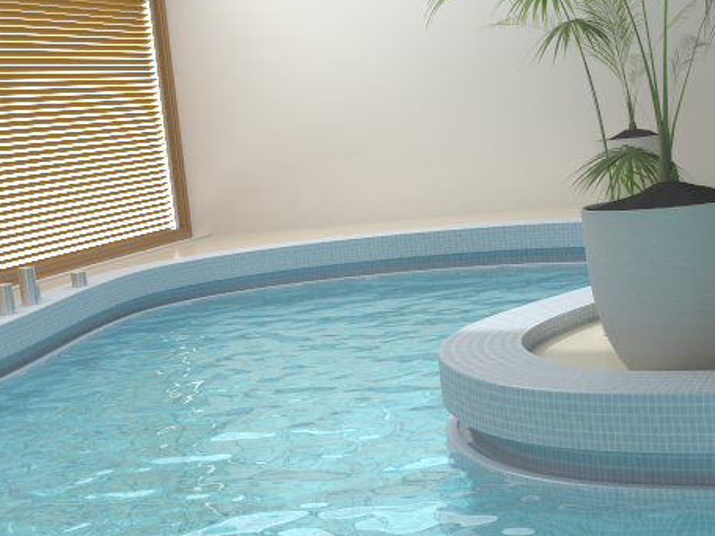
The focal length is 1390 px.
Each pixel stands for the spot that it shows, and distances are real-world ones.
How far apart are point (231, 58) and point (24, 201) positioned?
326 centimetres

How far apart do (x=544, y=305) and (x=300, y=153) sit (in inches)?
315

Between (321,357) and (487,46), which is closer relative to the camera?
(321,357)

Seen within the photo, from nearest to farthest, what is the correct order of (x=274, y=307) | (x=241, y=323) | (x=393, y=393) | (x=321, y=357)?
1. (x=393, y=393)
2. (x=321, y=357)
3. (x=241, y=323)
4. (x=274, y=307)

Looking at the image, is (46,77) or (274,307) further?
(46,77)

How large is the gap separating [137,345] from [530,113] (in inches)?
231

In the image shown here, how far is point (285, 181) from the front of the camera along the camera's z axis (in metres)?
14.7

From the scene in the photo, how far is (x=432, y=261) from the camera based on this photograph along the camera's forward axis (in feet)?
39.1

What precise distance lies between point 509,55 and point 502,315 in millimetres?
7504

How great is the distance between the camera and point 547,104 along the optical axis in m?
13.7

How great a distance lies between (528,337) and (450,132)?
8.09 metres

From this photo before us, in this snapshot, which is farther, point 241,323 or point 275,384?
point 241,323

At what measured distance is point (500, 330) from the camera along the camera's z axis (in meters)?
6.23

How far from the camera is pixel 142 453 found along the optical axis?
237 inches

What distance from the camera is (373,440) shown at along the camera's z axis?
584 centimetres

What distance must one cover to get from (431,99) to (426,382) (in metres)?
7.47

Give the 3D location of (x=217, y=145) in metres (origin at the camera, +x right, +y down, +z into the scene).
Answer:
(-1.50, -1.31, 14.87)

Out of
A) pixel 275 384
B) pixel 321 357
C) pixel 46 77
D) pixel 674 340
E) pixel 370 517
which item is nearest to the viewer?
pixel 370 517

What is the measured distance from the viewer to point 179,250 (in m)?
13.5

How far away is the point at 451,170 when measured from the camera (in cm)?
1412

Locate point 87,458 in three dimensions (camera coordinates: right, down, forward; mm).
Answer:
(-1184, 833, 6036)

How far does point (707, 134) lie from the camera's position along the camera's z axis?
1332 cm

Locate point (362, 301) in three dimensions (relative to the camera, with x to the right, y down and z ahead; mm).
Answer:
(31, 245, 10341)
